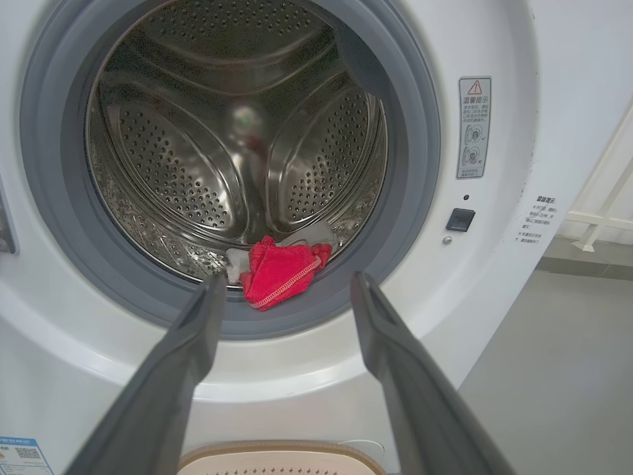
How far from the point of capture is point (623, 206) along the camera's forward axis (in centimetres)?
135.0

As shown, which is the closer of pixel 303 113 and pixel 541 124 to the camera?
pixel 541 124

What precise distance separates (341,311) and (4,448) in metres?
0.439

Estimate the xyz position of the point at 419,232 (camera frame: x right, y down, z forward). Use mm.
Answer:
(97, -4, 311)

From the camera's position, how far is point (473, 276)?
328mm

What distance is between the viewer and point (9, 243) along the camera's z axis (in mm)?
231

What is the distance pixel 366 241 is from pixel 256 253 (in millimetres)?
131

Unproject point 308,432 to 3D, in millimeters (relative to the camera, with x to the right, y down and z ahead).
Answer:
(-11, 249, 408)

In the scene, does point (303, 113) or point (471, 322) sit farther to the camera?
point (303, 113)

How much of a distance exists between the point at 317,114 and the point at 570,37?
1.139 ft

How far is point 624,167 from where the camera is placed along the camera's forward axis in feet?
4.201

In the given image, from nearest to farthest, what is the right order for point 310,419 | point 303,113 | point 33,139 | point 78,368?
point 33,139 < point 78,368 < point 310,419 < point 303,113

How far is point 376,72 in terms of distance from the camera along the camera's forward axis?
24.5 centimetres

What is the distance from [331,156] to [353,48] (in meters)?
0.314

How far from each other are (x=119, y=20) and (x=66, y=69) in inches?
1.84

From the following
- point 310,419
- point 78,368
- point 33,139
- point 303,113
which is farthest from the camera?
point 303,113

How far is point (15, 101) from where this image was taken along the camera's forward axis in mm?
188

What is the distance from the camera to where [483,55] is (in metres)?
0.234

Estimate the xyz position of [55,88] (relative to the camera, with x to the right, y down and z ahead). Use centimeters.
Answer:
(-17.1, -9.8, 18.7)

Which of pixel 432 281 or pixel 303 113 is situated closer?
pixel 432 281

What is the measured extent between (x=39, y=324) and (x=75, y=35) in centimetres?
25.3

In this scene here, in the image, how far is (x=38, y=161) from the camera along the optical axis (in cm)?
20.8

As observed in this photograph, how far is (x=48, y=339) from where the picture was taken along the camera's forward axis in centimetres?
27.5
